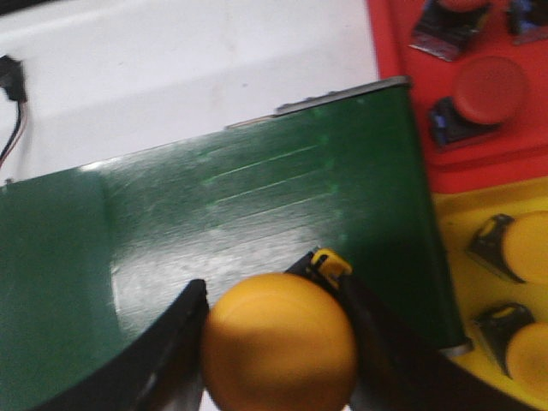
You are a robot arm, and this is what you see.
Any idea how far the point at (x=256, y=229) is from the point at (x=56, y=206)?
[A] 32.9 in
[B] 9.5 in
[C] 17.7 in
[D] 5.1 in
D
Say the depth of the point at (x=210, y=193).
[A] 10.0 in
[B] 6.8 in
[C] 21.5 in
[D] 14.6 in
A
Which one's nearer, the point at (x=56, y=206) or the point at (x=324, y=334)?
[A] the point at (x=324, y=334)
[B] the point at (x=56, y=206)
A
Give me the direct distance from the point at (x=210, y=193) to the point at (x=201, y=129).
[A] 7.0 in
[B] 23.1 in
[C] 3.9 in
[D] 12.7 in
C
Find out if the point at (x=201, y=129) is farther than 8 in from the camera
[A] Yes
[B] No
A
